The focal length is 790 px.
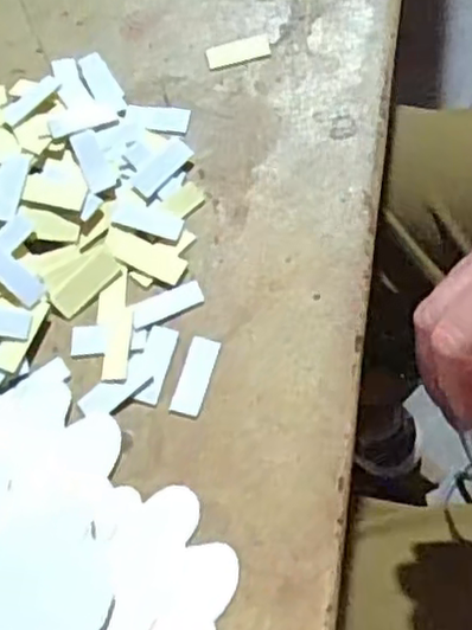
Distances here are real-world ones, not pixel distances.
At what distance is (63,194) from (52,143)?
0.024m

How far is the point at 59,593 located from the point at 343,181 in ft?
0.605

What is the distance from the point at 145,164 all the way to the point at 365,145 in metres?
0.094

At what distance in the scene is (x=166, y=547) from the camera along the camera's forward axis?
0.284 metres

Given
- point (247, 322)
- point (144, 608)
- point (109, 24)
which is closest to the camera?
point (144, 608)

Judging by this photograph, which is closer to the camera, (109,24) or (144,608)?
(144,608)

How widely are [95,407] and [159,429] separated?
2.5 centimetres

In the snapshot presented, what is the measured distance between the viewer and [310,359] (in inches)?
11.89

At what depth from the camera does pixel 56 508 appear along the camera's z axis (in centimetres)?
28.6

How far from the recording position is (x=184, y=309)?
12.26 inches

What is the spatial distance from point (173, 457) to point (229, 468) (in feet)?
0.067

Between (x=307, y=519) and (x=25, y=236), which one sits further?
(x=25, y=236)

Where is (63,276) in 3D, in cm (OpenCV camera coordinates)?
(-6.7, -1.6, 31.5)

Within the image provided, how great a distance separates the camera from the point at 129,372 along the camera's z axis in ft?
0.996

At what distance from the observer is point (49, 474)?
0.290 m

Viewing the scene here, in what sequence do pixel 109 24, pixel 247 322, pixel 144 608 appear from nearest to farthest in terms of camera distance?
pixel 144 608
pixel 247 322
pixel 109 24

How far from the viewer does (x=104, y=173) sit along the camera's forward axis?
325mm

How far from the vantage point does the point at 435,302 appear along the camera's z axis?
0.976 feet

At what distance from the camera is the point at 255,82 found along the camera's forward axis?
341mm

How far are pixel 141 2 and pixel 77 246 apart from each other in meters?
0.127

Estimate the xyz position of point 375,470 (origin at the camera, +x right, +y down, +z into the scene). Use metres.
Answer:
(0.150, 0.164, 0.862)

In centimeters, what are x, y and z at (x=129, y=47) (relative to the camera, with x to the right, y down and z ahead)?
(-4.9, -12.2, 35.2)
